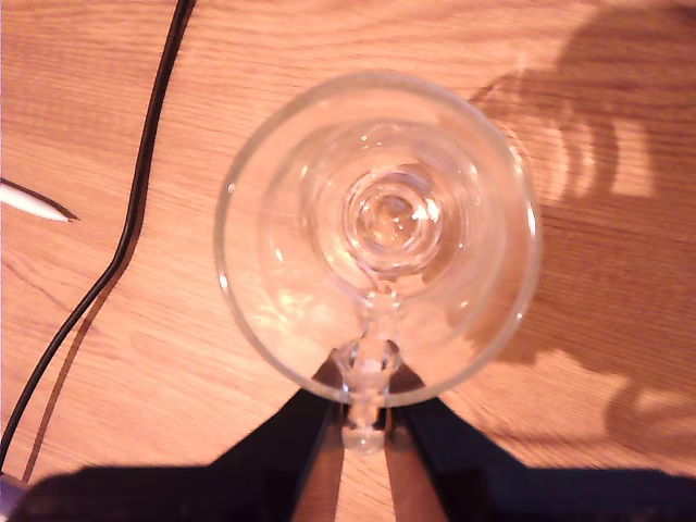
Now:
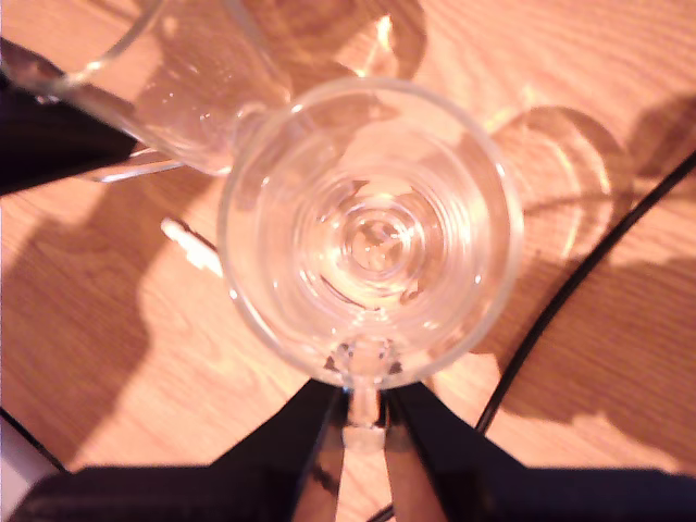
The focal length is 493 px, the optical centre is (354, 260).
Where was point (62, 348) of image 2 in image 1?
out of view
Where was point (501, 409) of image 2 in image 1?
[148, 194]
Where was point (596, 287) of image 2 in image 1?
[186, 63]
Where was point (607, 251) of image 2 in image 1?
[184, 28]
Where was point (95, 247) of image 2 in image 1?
out of view
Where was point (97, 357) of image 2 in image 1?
out of view
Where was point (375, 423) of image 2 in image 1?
moved
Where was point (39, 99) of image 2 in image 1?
out of view
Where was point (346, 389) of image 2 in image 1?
moved
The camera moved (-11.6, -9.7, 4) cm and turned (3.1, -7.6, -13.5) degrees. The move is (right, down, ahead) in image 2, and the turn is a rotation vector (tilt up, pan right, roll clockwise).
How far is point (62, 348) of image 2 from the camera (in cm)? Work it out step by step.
In image 1: out of view, so can't triangulate
Depth by eye ≈ 28.7 cm
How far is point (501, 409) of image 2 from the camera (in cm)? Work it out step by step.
In image 1: (148, 194)
Lens distortion: small
Without the rotation = (148, 194) rotated by (-3.1, 7.6, 13.5) degrees = (239, 187)
Shift in x = 239 − 501 = -262 px
Pixels from centre = 239 − 354 = -115 px
Depth = (focal length × move right − pixels from centre × move ahead) / shift = (493 × (-11.6) − (-115) × 4) / (-262) = (-5718.8 − (-460)) / (-262) = -5258.8 / (-262) = 20.1 cm
